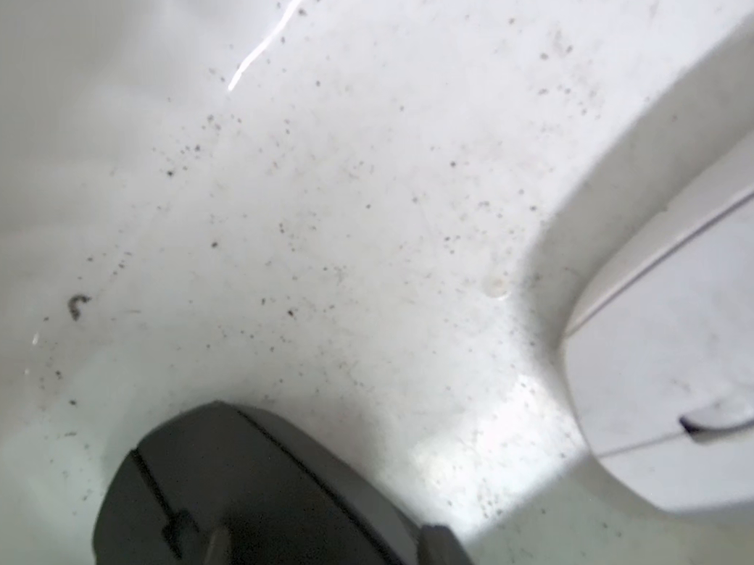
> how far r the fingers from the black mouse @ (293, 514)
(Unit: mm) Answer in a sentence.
The Euclidean distance from the gripper fingertips to the black mouse @ (293, 514) is 10 mm.
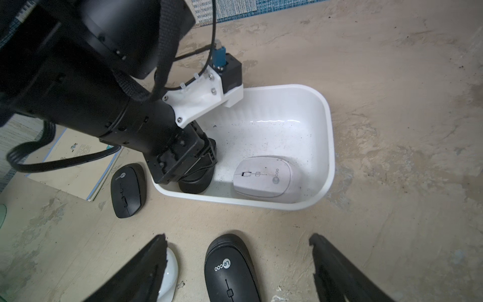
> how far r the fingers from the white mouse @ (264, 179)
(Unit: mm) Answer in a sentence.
The Euclidean distance from the gripper fingertips to the white mouse @ (264, 179) is 143 mm.
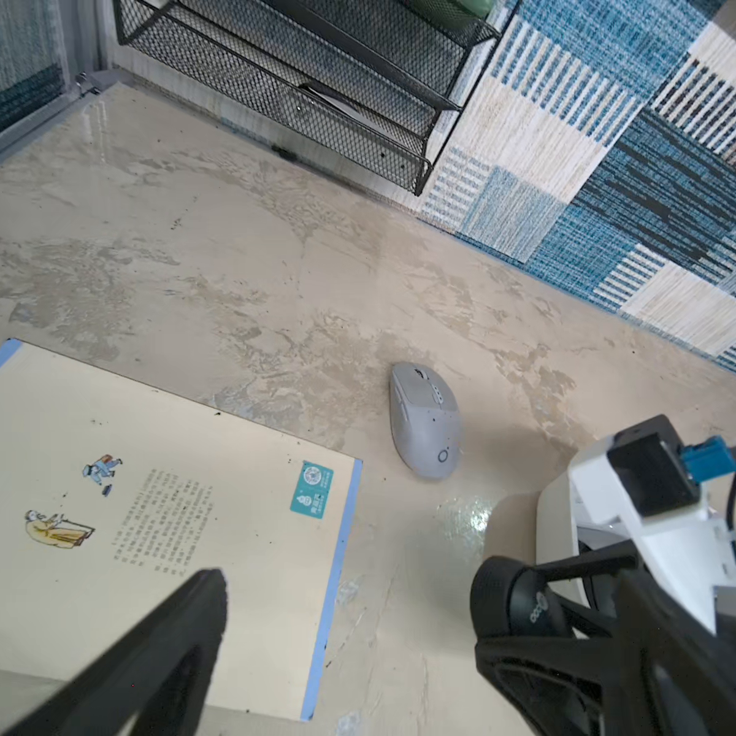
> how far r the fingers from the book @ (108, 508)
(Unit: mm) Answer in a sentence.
The Euclidean distance from the gripper fingertips to the book @ (108, 508) is 250 mm.
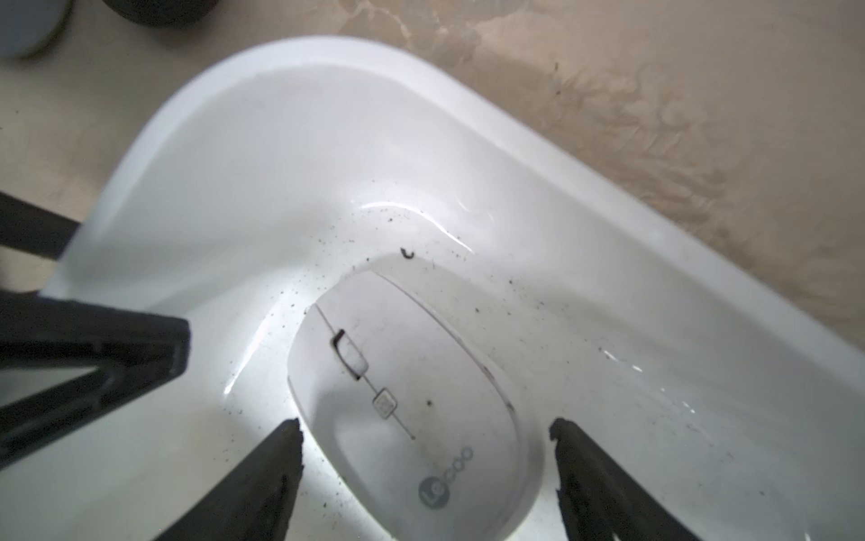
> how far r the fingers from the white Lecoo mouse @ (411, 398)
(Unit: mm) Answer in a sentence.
The Euclidean distance from the gripper fingertips to the white Lecoo mouse @ (411, 398) is 14 mm.
